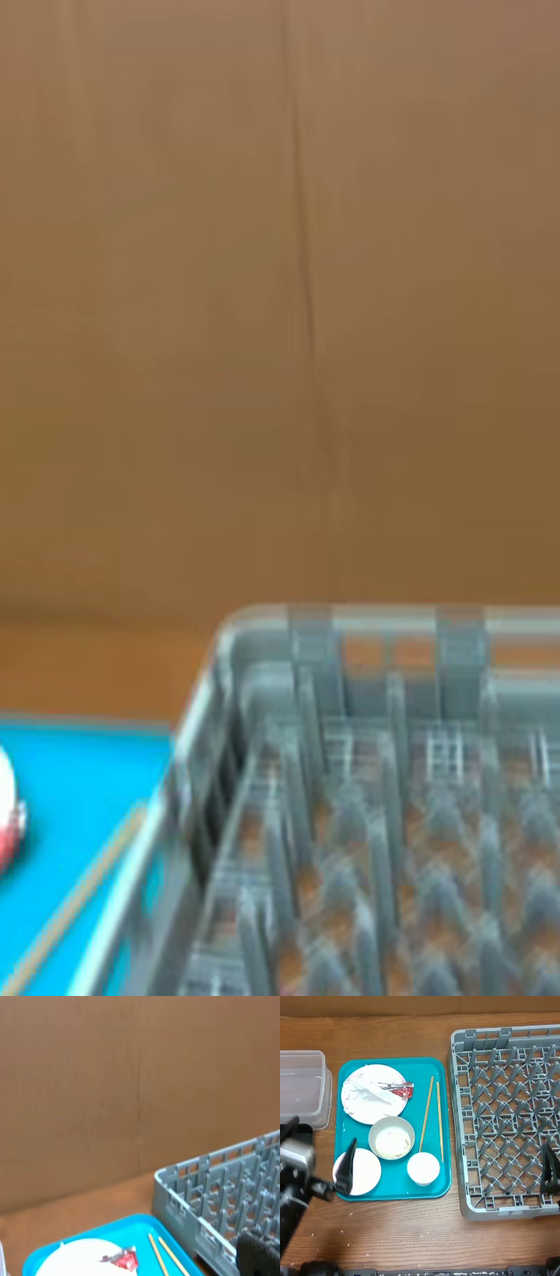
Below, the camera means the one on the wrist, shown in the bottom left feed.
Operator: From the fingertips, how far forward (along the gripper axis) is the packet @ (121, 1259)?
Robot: 28.1 centimetres
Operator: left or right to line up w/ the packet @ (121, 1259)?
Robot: right
